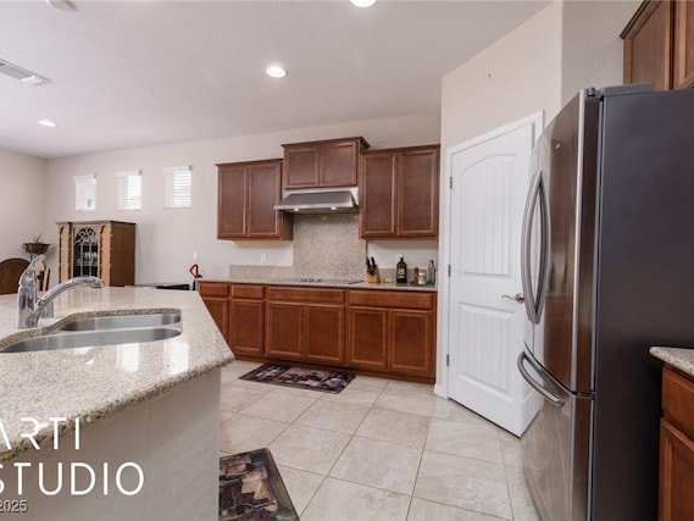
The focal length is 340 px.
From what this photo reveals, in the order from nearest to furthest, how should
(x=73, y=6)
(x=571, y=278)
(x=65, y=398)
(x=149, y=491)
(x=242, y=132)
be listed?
(x=65, y=398)
(x=149, y=491)
(x=571, y=278)
(x=73, y=6)
(x=242, y=132)

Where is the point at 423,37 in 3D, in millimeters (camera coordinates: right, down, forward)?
(546, -1583, 2415)

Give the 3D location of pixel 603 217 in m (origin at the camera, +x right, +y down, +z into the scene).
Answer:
(0.86, -0.14, 1.15)

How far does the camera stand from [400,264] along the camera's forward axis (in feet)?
11.7

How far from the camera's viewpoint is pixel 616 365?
114 centimetres

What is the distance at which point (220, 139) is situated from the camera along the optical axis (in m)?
4.56

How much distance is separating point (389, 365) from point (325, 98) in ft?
8.67

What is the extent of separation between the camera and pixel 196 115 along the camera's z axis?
379 cm

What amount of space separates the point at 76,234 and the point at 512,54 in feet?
18.3

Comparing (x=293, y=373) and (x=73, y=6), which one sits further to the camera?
(x=293, y=373)

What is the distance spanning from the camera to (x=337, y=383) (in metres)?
3.09

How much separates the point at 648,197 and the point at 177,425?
158 centimetres

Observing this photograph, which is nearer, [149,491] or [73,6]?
[149,491]

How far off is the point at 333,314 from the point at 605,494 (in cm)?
243

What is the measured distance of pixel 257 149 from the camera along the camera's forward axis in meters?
4.38

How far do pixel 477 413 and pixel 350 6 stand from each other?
2.90 metres

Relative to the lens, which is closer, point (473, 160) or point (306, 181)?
point (473, 160)

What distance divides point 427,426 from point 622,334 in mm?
1553

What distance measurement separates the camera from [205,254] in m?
4.62

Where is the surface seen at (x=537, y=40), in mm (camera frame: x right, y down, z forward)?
(1201, -1384, 2144)

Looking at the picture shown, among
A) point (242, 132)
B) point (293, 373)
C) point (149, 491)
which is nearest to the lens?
point (149, 491)

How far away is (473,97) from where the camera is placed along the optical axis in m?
2.62

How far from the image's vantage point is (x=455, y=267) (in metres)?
2.71
